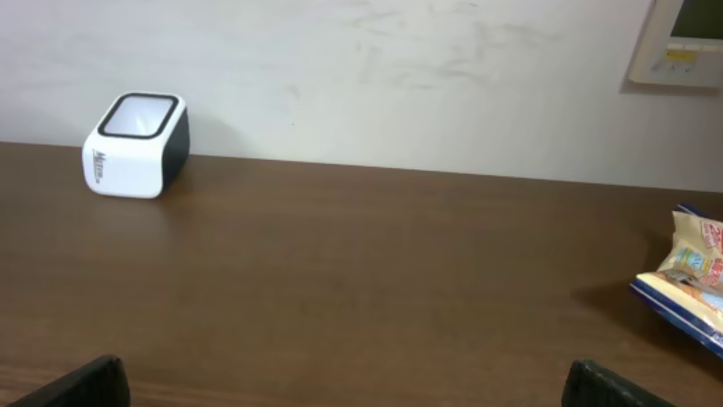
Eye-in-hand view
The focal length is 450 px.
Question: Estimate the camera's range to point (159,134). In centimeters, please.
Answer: 49.9

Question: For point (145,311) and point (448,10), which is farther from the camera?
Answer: point (448,10)

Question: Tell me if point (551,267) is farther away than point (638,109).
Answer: No

